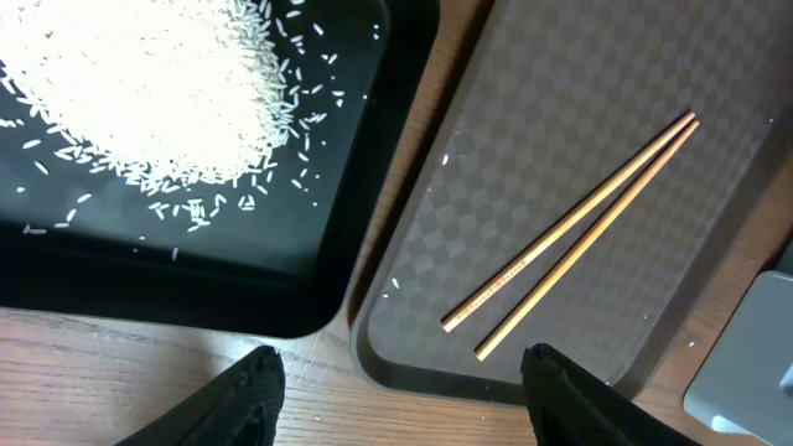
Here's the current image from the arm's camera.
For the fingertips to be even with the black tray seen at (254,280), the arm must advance 12.2 cm.
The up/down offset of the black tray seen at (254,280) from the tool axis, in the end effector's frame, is 5.9 cm down.
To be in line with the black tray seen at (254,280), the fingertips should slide 8.3 cm left.
